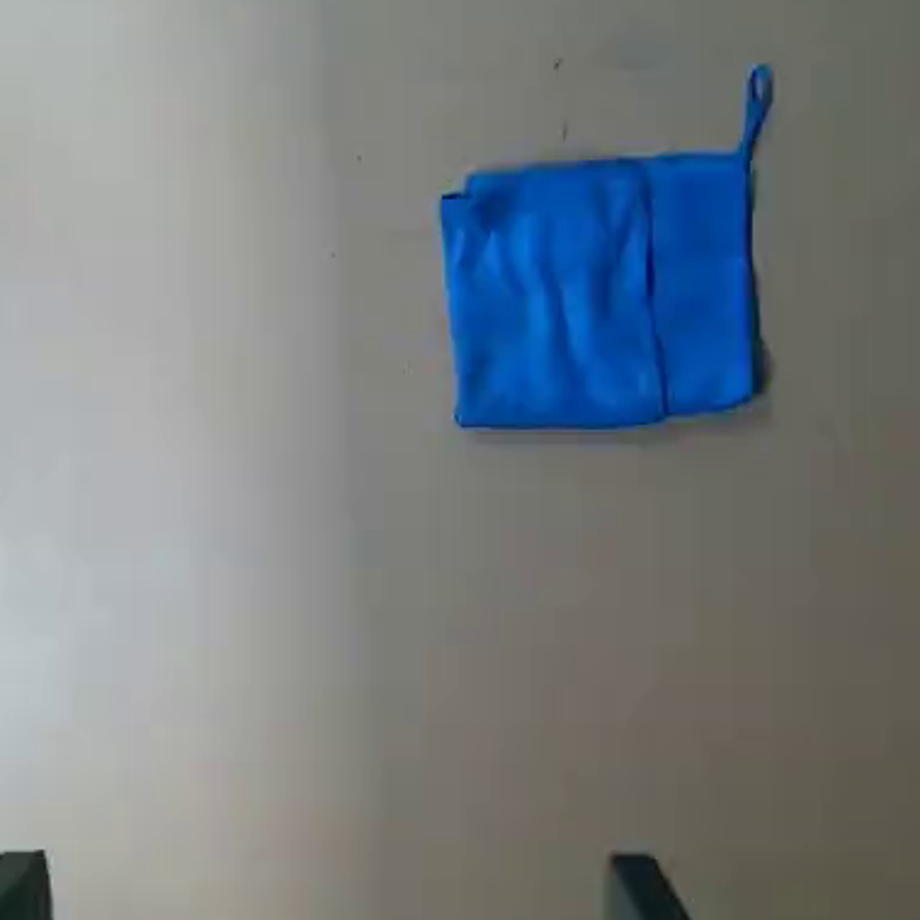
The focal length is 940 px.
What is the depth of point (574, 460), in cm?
55.9
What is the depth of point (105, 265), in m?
0.568
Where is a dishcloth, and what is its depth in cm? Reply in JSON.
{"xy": [605, 290], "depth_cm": 53.1}
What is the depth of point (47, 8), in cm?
54.4
